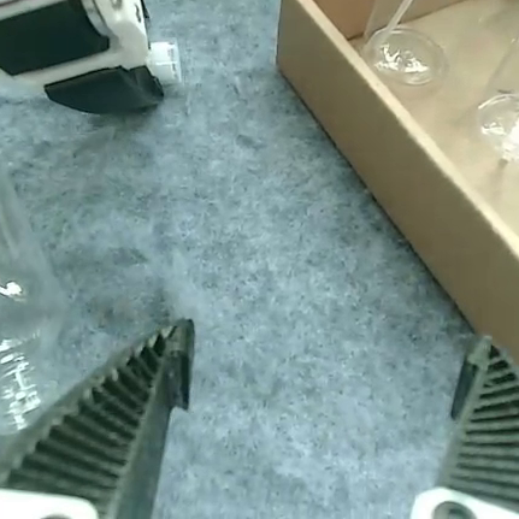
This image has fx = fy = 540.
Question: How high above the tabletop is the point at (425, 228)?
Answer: 17 millimeters

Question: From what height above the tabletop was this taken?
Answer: 171 millimeters

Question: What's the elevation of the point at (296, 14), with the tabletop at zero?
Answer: 35 millimeters

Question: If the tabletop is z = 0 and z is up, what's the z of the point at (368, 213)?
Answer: 0 millimeters

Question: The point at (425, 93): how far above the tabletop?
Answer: 0 millimeters

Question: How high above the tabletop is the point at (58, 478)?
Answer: 81 millimeters

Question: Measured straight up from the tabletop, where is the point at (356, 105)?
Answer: 29 millimeters

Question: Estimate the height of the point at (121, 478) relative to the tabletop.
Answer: 80 millimeters

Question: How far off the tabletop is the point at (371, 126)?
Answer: 28 millimeters

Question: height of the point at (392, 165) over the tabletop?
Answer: 24 millimeters

